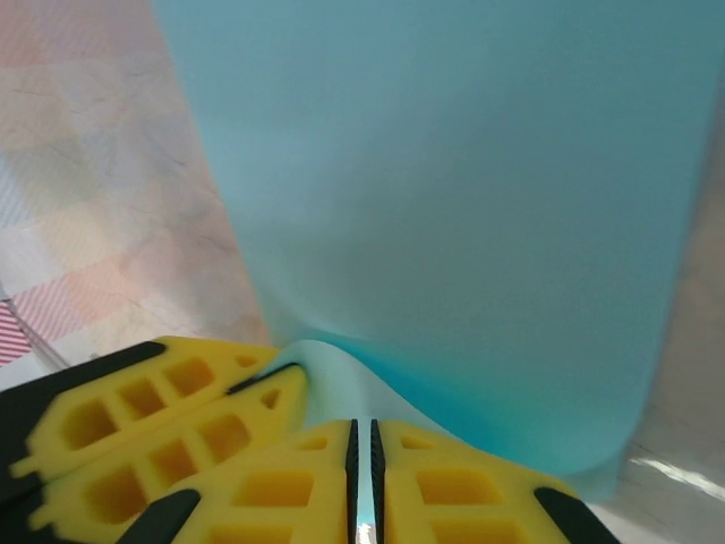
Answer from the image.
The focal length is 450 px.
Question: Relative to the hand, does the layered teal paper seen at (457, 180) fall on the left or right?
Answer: Right!

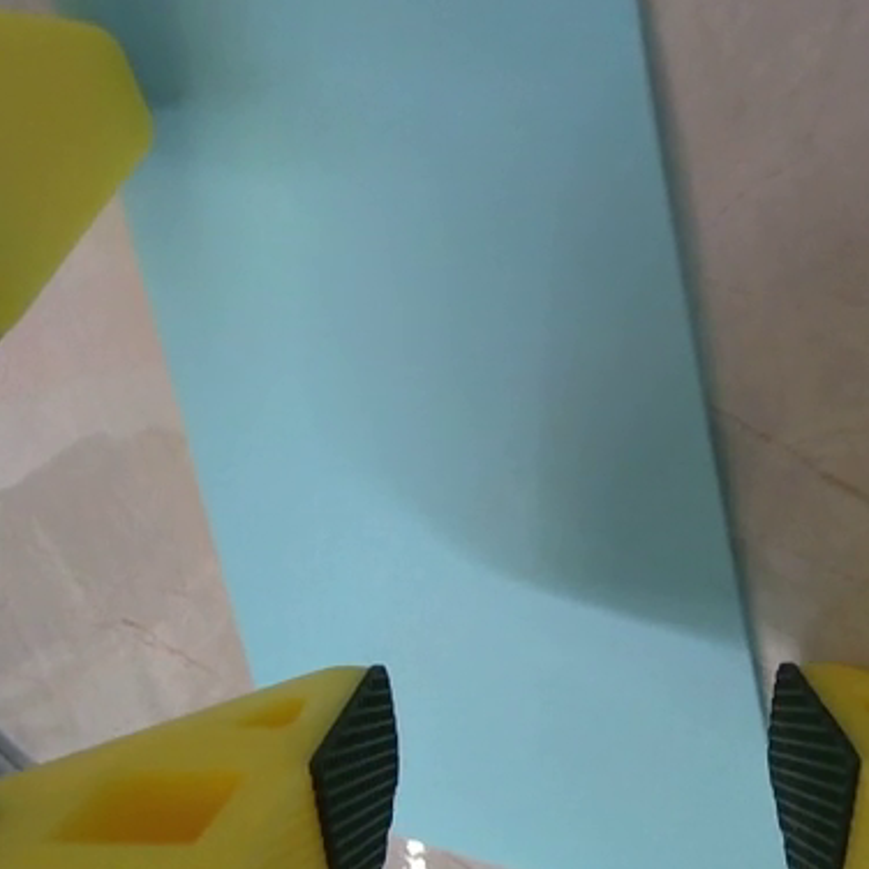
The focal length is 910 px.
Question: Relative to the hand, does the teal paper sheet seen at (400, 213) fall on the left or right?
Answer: Left!

